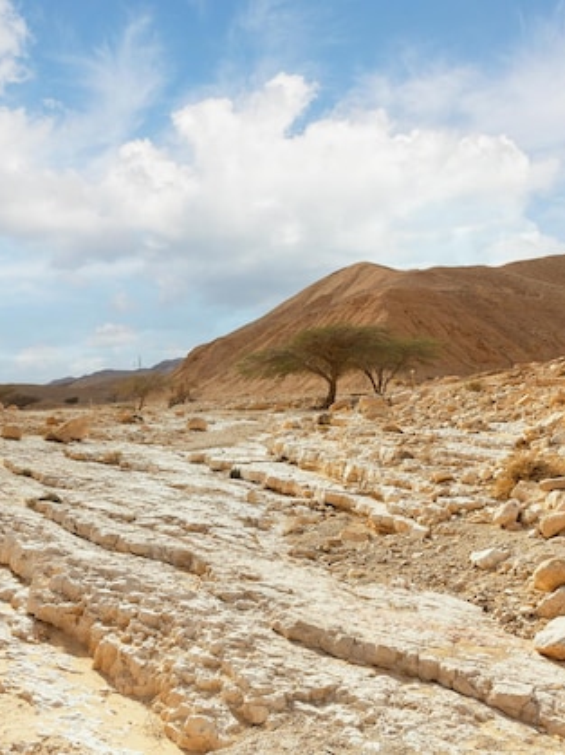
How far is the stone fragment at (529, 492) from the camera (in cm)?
805.1
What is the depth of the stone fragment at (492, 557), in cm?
680.5
